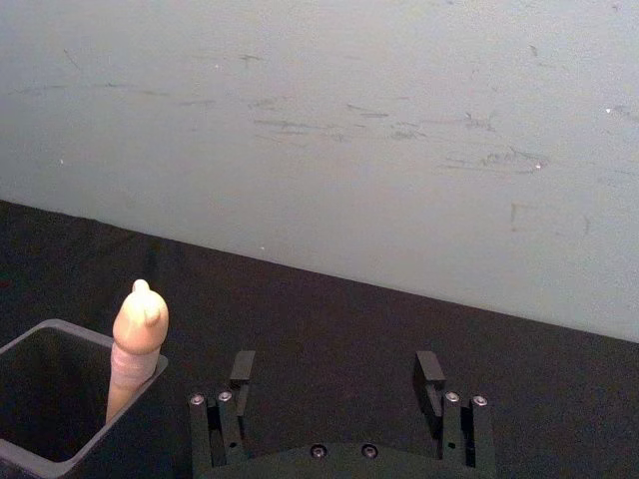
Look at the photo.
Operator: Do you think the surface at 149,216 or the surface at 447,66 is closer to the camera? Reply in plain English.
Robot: Of the surface at 149,216 and the surface at 447,66, the lower depth value goes to the surface at 447,66.
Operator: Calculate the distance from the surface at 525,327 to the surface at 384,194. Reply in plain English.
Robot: The vector from the surface at 525,327 to the surface at 384,194 has a length of 189 millimeters.
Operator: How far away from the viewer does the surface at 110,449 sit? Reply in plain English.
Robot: From the viewpoint of this photo, the surface at 110,449 is 124 millimeters away.
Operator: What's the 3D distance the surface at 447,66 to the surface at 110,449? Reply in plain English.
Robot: The straight-line distance between the surface at 447,66 and the surface at 110,449 is 346 millimeters.
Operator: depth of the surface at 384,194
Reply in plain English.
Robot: The estimated depth of the surface at 384,194 from the camera is 396 millimeters.
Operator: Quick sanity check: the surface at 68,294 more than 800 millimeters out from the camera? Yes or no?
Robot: no
